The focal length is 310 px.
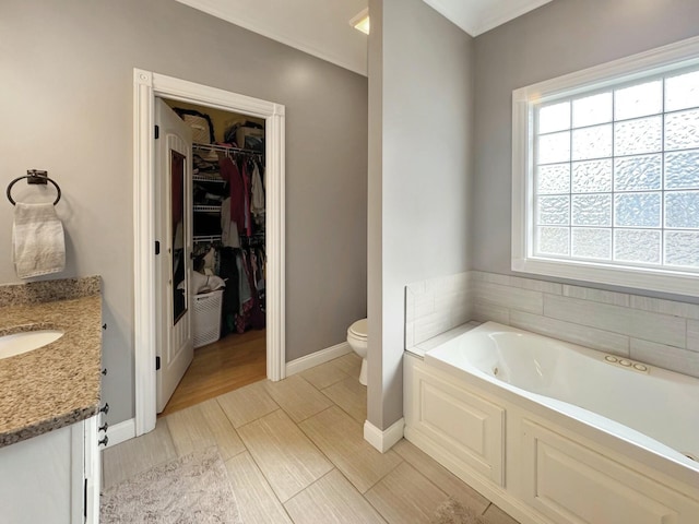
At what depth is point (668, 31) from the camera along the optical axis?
1494 mm

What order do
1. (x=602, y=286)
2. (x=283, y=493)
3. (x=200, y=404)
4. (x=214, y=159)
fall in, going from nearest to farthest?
(x=283, y=493), (x=602, y=286), (x=200, y=404), (x=214, y=159)

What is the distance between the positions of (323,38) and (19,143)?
1.99 m

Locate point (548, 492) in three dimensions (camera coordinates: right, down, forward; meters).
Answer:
(0.82, 0.95, 1.27)

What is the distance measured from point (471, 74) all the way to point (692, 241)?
1644 mm

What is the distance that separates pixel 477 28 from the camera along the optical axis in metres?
2.16

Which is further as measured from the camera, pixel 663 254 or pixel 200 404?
pixel 200 404

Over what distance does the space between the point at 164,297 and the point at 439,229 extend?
6.24 ft

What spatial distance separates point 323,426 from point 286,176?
1799 mm

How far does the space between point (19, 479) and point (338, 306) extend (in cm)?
233

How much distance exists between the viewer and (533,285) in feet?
6.67

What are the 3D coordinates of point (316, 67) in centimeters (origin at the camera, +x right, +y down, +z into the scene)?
(-27, -159, 251)

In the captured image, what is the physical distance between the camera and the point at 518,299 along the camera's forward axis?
210 centimetres

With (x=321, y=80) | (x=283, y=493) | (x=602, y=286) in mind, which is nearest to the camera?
(x=283, y=493)

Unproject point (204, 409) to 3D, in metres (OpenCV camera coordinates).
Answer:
(-0.99, 1.01, 2.11)

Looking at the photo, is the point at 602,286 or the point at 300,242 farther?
the point at 300,242

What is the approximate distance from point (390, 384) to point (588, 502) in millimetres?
934

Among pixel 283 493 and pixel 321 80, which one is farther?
pixel 321 80

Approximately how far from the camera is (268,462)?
65.9 inches

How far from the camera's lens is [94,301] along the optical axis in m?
1.54

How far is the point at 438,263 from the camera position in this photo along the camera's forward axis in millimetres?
2068

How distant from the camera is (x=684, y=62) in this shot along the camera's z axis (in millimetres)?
1492

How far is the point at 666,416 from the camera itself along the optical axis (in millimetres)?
1458
